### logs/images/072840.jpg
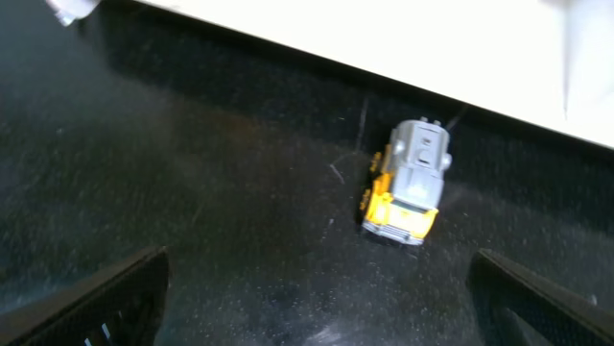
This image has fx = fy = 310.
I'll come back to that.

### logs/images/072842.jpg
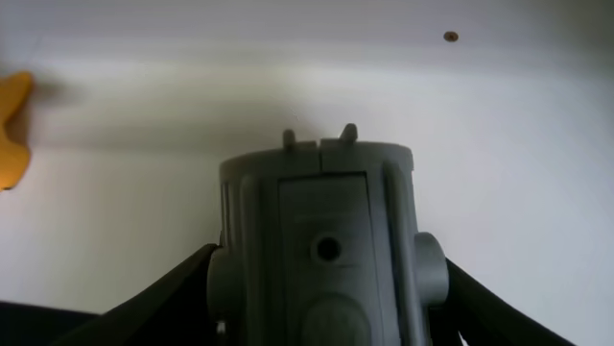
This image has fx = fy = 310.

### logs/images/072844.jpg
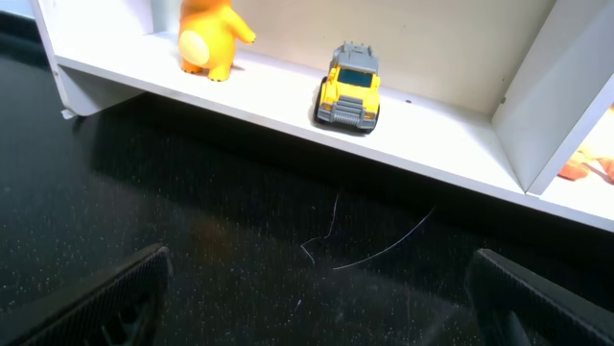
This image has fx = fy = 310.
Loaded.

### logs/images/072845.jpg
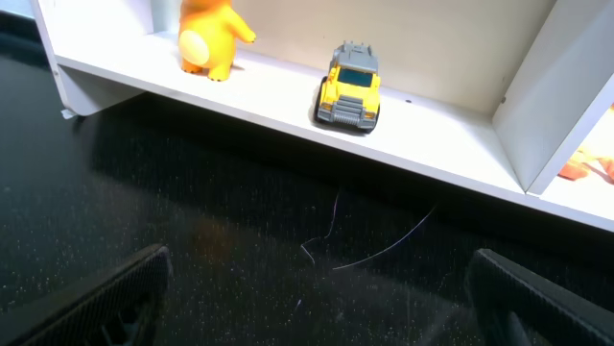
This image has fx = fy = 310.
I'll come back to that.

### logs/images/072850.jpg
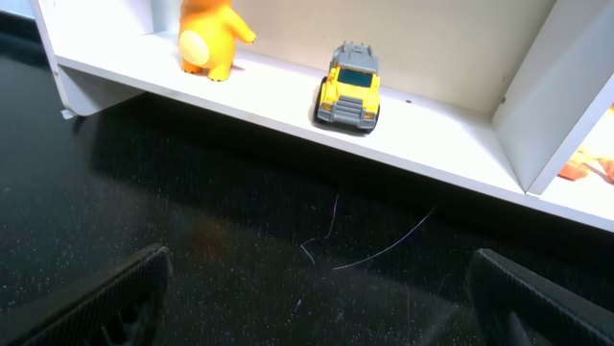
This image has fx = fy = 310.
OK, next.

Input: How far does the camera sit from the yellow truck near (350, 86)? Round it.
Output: ~29cm
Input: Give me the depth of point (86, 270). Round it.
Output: ~25cm
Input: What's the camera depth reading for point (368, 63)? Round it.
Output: ~29cm
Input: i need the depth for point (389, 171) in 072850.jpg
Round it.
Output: ~44cm
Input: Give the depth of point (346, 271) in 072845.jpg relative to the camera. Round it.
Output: ~29cm
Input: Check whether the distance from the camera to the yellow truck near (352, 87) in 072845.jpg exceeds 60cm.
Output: no
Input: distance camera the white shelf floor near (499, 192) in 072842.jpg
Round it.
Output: ~14cm
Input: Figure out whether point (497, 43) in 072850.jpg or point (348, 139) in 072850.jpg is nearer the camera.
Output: point (348, 139) in 072850.jpg
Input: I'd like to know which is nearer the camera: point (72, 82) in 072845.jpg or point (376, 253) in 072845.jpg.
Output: point (376, 253) in 072845.jpg
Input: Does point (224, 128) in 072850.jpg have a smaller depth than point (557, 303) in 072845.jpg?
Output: no
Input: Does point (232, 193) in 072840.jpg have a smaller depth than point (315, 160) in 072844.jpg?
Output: yes
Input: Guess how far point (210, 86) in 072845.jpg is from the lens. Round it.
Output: ~36cm
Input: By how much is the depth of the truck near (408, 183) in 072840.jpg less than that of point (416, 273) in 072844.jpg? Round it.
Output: 4cm
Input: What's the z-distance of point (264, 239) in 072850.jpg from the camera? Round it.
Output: ~30cm
